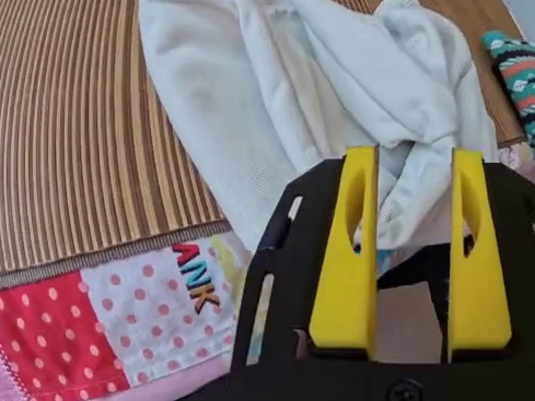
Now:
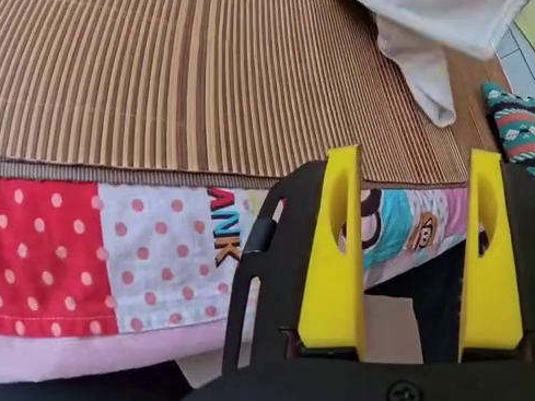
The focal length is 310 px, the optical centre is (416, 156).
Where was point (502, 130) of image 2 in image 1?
[509, 81]
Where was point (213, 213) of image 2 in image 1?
[182, 268]
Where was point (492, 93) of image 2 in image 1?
[495, 43]
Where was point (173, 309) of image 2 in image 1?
[169, 358]
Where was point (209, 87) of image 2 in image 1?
[155, 141]
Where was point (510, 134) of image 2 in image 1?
[518, 85]
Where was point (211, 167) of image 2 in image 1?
[171, 225]
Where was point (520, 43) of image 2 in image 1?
out of view
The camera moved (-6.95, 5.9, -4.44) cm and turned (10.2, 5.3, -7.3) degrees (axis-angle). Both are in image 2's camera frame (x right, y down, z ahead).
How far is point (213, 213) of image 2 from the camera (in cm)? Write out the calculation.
Match in image 1: (182, 268)
Lens distortion: too large to triangulate
Depth: about 22.4 cm
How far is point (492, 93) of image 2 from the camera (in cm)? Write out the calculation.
Match in image 1: (495, 43)
Lens distortion: too large to triangulate
Depth: about 102.8 cm
